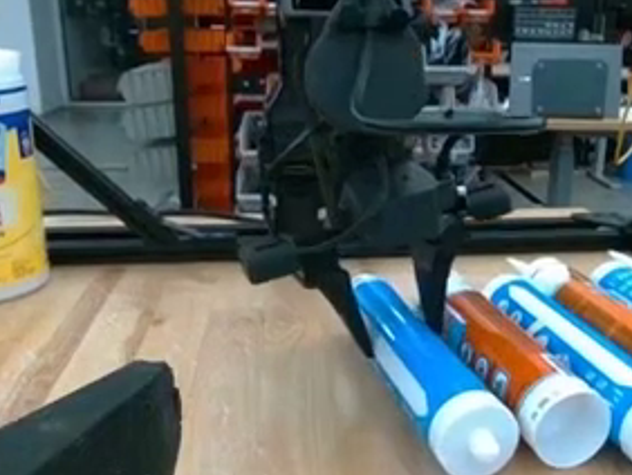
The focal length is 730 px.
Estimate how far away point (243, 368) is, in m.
0.52
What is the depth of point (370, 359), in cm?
53.5
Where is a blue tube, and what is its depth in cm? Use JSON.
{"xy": [458, 415], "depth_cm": 39.0}
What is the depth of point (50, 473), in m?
0.07
